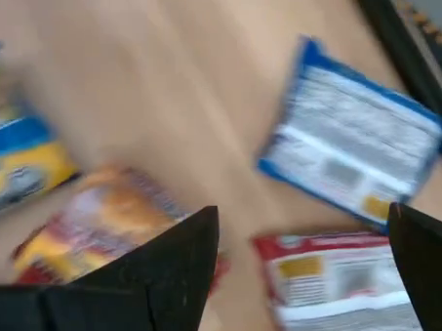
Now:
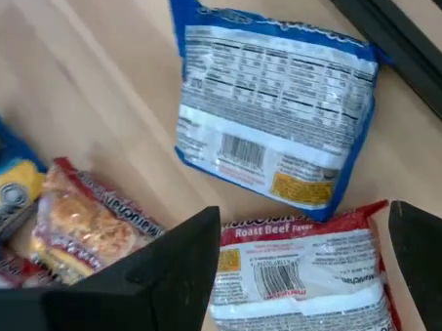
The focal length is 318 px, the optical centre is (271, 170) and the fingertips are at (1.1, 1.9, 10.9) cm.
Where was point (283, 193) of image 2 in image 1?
[369, 212]
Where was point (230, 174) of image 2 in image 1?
[326, 192]
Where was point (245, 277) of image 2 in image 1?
[326, 280]
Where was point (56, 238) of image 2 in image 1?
[93, 240]
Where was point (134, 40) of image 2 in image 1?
[223, 54]
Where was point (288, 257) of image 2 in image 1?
[366, 263]
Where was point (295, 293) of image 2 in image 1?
[368, 292]
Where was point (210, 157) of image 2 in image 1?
[312, 175]
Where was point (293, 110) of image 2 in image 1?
[386, 150]
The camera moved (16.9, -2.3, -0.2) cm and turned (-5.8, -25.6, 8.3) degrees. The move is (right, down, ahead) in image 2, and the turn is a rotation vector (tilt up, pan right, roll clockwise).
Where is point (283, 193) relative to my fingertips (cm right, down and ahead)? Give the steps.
In image 1: (369, 212)
Lens distortion: small
Corrected for the turn = (369, 212) rotated by (5.8, 25.6, -8.3) degrees = (567, 155)
Parallax in x = 567 − 283 = 284 px
Pixels from centre = 567 − 271 = 296 px
Depth = (focal length × move right − pixels from centre × move ahead) ÷ parallax = (318 × 16.9 − 296 × (-0.2)) ÷ 284 = (5374.2 − (-59.2)) ÷ 284 = 5433.4 ÷ 284 = 19.1 cm
Right of the camera = (x − centre x) × depth ÷ focal length = (283 − 271) × 19.1 ÷ 318 = 0.7 cm
Down from the camera = (y − centre y) × depth ÷ focal length = (193 − 170) × 19.1 ÷ 318 = 1.4 cm
Offset = (right, down, depth) − fingertips = (0.7, 1.4, 19.1) − (1.1, 1.9, 10.9) = (-0.4, -0.5, 8.2) cm
Would the fingertips close on that exact spot? no
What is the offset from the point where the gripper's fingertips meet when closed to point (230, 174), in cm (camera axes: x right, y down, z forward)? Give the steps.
In image 1: (326, 192)
Lens distortion: small
Corrected for the turn = (326, 192) rotated by (5.8, 25.6, -8.3) degrees = (497, 139)
Parallax in x = 497 − 230 = 267 px
Pixels from centre = 497 − 271 = 226 px
Depth = (focal length × move right − pixels from centre × move ahead) ÷ parallax = (318 × 16.9 − 226 × (-0.2)) ÷ 267 = (5374.2 − (-45.2)) ÷ 267 = 5419.4 ÷ 267 = 20.3 cm
Right of the camera = (x − centre x) × depth ÷ focal length = (230 − 271) × 20.3 ÷ 318 = -2.6 cm
Down from the camera = (y − centre y) × depth ÷ focal length = (174 − 170) × 20.3 ÷ 318 = 0.3 cm
Offset = (right, down, depth) − fingertips = (-2.6, 0.3, 20.3) − (1.1, 1.9, 10.9) = (-3.7, -1.6, 9.4) cm
Would the fingertips close on that exact spot? no
